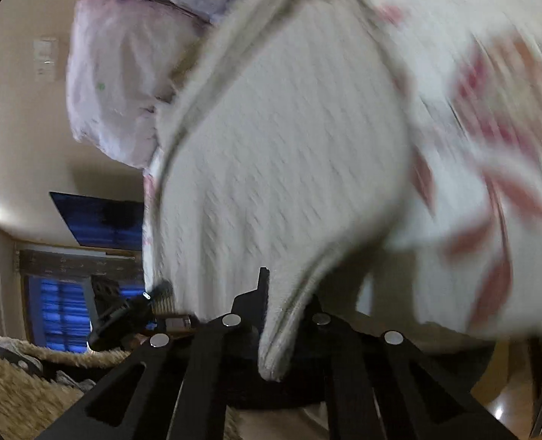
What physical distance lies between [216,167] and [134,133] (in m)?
0.425

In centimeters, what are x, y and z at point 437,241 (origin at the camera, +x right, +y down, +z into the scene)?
(7.5, 1.0, 8.5)

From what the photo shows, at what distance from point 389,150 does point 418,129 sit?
20mm

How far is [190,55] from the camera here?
1.126ft

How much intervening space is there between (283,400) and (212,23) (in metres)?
0.510

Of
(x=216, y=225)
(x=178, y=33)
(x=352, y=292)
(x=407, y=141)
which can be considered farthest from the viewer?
(x=178, y=33)

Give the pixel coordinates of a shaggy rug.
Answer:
[11, 378]

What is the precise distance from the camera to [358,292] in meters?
0.116

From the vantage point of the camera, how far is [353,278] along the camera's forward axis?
0.119m

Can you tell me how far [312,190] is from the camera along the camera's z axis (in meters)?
0.145

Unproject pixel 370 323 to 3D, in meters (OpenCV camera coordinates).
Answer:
(0.053, 0.056, 0.108)

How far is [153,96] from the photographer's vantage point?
41.6cm

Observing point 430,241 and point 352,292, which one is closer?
point 430,241

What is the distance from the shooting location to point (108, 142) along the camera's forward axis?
20.49 inches

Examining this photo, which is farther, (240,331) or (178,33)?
(178,33)

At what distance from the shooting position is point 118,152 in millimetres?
557

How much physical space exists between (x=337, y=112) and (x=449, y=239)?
9.8cm

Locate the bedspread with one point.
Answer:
(495,139)

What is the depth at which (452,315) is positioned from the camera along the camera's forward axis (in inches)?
2.93
